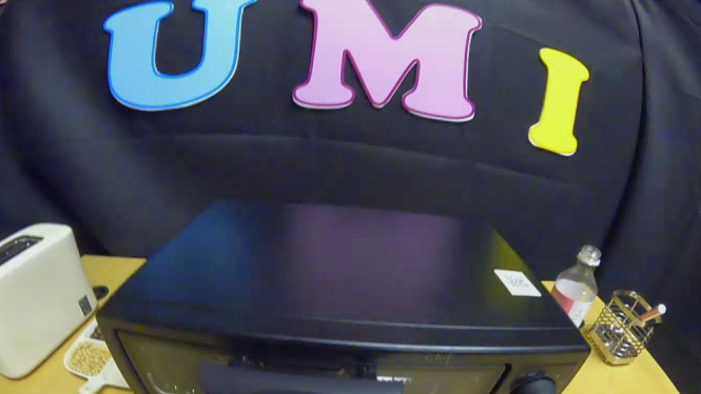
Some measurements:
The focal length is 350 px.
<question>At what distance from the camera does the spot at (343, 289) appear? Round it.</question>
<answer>21 cm</answer>
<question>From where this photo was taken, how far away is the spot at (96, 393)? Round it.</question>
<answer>25 cm</answer>
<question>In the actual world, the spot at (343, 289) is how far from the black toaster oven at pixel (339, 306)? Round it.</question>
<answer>2 cm</answer>
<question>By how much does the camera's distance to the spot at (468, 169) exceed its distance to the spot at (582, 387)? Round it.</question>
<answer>47 cm</answer>
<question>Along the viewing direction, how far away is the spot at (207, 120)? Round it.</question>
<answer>69 cm</answer>
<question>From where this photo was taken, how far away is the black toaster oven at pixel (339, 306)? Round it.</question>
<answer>19 cm</answer>
